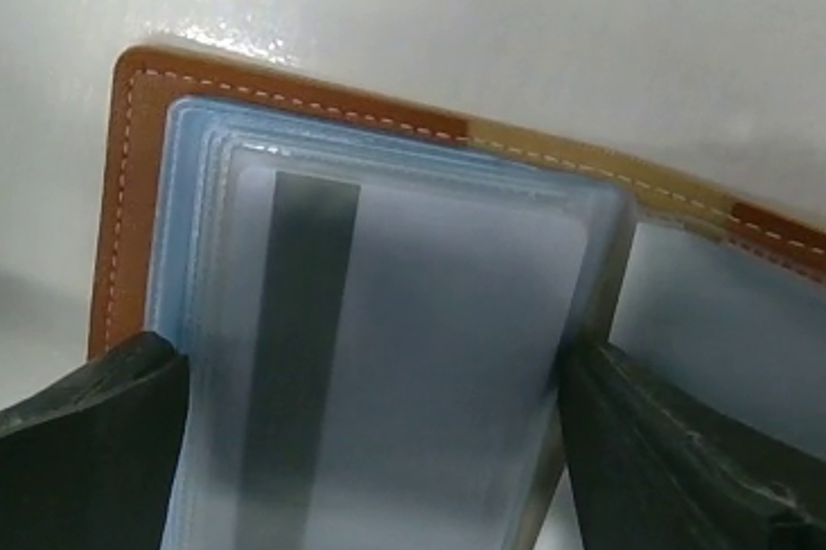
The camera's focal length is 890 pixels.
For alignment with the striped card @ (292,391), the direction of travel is left.
